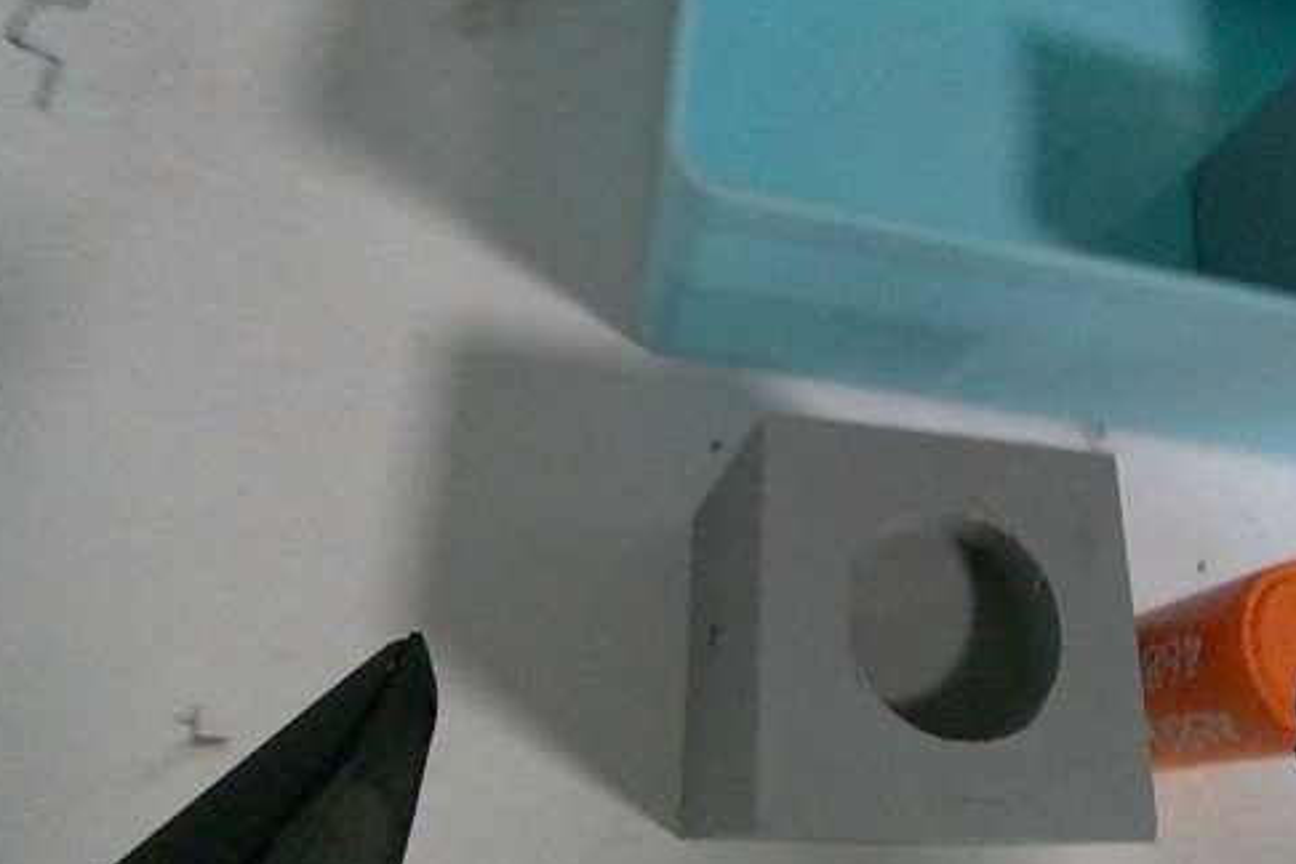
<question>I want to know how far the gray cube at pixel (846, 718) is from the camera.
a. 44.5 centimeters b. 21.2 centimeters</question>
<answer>b. 21.2 centimeters</answer>
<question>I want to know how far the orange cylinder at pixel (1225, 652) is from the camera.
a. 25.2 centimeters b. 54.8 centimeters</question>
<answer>a. 25.2 centimeters</answer>
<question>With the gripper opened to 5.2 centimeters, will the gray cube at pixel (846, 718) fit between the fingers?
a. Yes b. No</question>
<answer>b. No</answer>
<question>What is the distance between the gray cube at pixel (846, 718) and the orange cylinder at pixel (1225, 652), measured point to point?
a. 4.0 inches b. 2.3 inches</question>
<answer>a. 4.0 inches</answer>
